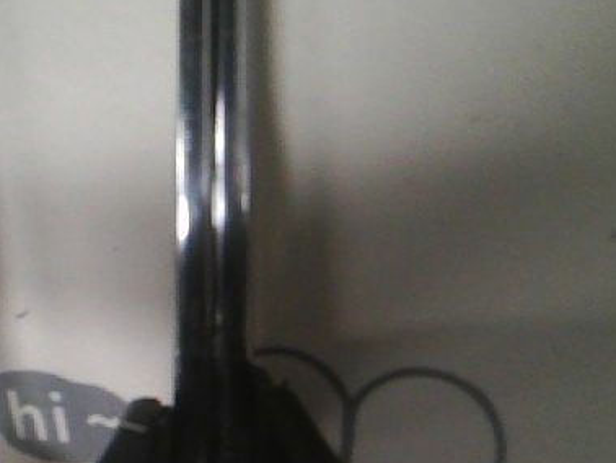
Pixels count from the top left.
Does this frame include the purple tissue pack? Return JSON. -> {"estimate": false}
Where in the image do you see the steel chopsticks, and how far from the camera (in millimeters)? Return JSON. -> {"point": [211, 111], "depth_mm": 116}
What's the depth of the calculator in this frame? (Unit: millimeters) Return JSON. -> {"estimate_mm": null}
